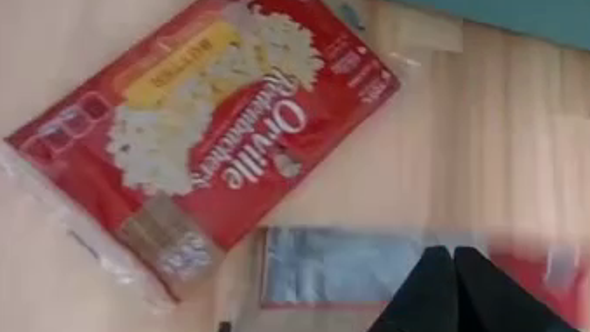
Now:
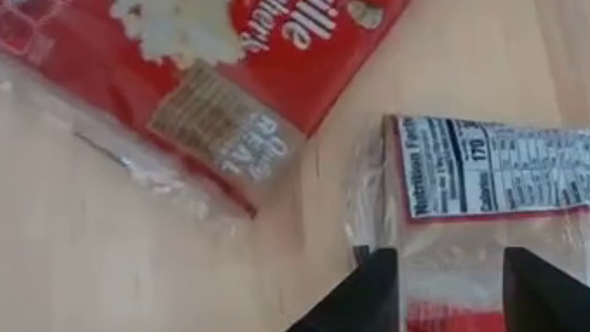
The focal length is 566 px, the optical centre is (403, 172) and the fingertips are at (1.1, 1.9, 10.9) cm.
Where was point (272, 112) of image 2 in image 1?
[203, 233]
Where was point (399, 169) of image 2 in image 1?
[261, 269]
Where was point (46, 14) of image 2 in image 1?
[64, 145]
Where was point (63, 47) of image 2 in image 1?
[72, 170]
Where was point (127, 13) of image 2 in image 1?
[119, 150]
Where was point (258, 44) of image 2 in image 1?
[203, 182]
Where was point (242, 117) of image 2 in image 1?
[182, 235]
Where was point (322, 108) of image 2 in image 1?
[240, 233]
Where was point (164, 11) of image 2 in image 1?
[144, 151]
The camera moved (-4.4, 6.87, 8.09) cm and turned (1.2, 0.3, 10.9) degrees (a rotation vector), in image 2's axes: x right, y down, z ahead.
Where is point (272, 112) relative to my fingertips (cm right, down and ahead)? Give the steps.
Match in image 1: (203, 233)
Lens distortion: small
Corrected for the turn = (203, 233) rotated by (-1.2, -0.3, -10.9) degrees = (215, 282)
Parallax in y = 282 - 112 = 170 px
Pixels from centre = 282 - 172 = 110 px
Depth = (focal length × move down - pixels from centre × move ahead) / parallax = (566 × 6.87 - 110 × 8.09) / 170 = (3888.42 - 889.9) / 170 = 2998.52 / 170 = 17.6 cm
Right of the camera = (x - centre x) × depth / focal length = (272 - 403) × 17.6 / 566 = -4.1 cm
Down from the camera = (y - centre y) × depth / focal length = (112 - 172) × 17.6 / 566 = -1.9 cm
Offset = (right, down, depth) - fingertips = (-4.1, -1.9, 17.6) - (1.1, 1.9, 10.9) = (-5.2, -3.8, 6.7) cm
Between the fingers? no
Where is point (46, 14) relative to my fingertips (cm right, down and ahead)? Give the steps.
Match in image 1: (64, 145)
Lens distortion: small
Corrected for the turn = (64, 145) rotated by (-1.2, -0.3, -10.9) degrees = (62, 222)
Parallax in y = 222 - 14 = 208 px
Pixels from centre = 222 - 172 = 50 px
Depth = (focal length × move down - pixels from centre × move ahead) / parallax = (566 × 6.87 - 50 × 8.09) / 208 = (3888.42 - 404.5) / 208 = 3483.92 / 208 = 16.7 cm
Right of the camera = (x - centre x) × depth / focal length = (46 - 403) × 16.7 / 566 = -10.5 cm
Down from the camera = (y - centre y) × depth / focal length = (14 - 172) × 16.7 / 566 = -4.7 cm
Offset = (right, down, depth) - fingertips = (-10.5, -4.7, 16.7) - (1.1, 1.9, 10.9) = (-11.6, -6.6, 5.8) cm
Between the fingers? no
